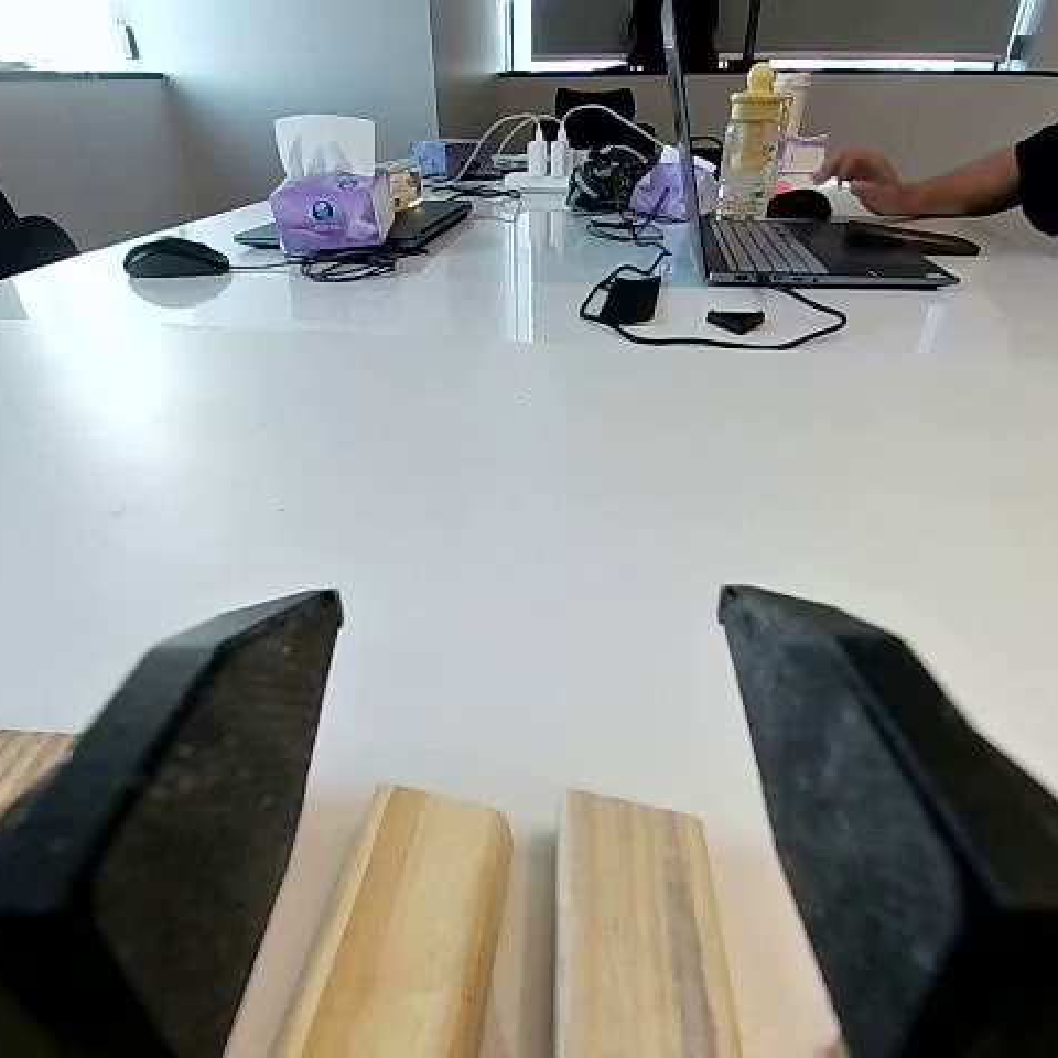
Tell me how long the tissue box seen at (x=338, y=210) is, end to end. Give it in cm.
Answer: 12.8 cm
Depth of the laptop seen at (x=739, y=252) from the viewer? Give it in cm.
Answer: 69.1 cm
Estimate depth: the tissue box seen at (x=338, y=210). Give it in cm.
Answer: 72.8 cm
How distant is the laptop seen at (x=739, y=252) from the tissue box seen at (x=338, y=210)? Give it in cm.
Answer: 43.1 cm
